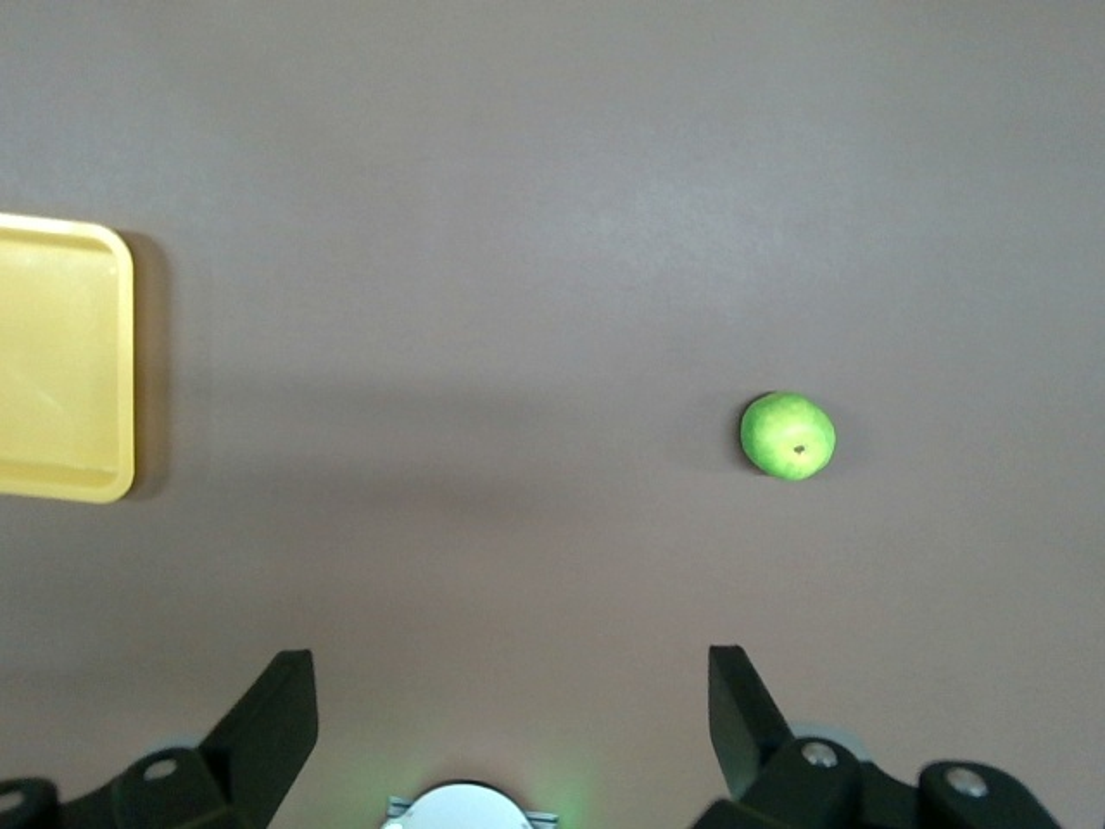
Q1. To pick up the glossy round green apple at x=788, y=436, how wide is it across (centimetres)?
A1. roughly 7.9 centimetres

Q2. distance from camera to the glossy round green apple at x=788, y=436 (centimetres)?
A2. Somewhere near 57.8 centimetres.

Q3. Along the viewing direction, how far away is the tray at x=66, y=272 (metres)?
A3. 0.632 metres.

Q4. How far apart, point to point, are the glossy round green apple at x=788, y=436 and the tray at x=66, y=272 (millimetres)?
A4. approx 689 millimetres

